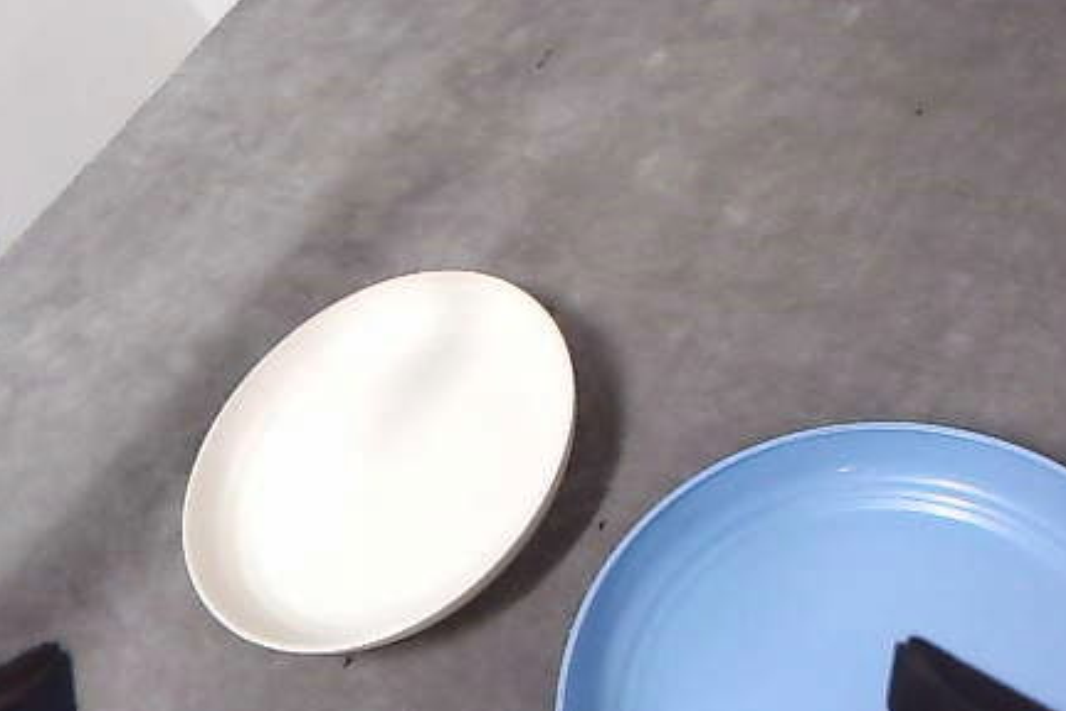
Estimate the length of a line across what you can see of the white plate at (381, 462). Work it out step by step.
True span ≈ 19.7 cm
Edges: (222, 622), (540, 305)
Span in the image = √((540 - 222)² + (622 - 305)²) = 449 px
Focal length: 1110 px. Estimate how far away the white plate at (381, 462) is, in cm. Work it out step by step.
Depth = focal length · true span / span in the image = 1110 · 19.7 / 449 = 48.7 cm
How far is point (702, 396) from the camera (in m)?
0.46
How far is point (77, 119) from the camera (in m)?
1.48
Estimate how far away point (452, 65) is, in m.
0.69
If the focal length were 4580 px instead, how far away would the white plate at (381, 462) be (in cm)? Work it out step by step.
Depth = focal length · true span / span in the image = 4580 · 19.7 / 449 = 200.9 cm
